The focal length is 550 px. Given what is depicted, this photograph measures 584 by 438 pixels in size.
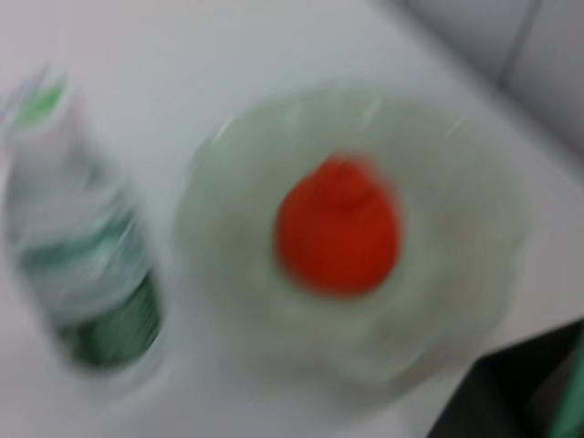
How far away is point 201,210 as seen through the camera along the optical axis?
1.115ft

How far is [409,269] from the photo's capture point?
36.6cm

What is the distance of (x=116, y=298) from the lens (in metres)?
0.27

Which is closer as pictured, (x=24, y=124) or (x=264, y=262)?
(x=24, y=124)

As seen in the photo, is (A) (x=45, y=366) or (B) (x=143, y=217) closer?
(A) (x=45, y=366)

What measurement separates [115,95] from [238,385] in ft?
0.91

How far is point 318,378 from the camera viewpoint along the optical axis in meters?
0.32

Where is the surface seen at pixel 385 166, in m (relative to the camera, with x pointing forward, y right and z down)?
(0.411, 0.065, -0.040)

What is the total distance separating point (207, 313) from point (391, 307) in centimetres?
11.5

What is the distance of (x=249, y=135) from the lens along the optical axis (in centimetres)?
38.5

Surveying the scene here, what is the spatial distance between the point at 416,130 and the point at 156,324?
23.2cm

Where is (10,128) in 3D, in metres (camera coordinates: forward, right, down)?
(0.198, -0.102, -0.033)

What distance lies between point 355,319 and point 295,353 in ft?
0.14

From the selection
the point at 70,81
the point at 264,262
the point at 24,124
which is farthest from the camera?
the point at 70,81

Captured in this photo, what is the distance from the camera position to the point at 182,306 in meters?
0.35

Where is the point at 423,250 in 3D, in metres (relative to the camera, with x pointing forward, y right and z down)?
(0.376, 0.085, 0.020)

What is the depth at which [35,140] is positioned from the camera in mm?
203

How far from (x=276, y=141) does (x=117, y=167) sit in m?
0.12

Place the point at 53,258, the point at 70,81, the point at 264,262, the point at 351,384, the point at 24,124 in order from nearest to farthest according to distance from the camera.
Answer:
the point at 24,124, the point at 53,258, the point at 351,384, the point at 264,262, the point at 70,81

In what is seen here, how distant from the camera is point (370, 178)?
0.33 metres

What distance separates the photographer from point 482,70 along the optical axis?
54.2cm

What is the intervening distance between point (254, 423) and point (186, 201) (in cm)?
13.5

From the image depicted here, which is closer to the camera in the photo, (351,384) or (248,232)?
(351,384)
